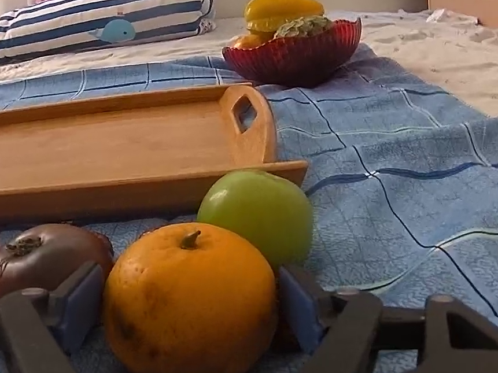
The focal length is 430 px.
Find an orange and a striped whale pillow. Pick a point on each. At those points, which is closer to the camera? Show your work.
Orange: pixel (191, 295), depth ≈ 11.8 cm
Striped whale pillow: pixel (101, 18), depth ≈ 115.9 cm
Compare the depths: 11.8 < 115.9
Closer to the camera: orange
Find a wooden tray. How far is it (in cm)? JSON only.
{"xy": [133, 154], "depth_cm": 36.7}
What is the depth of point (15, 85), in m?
0.709
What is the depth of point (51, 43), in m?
1.195
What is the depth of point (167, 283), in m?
0.120
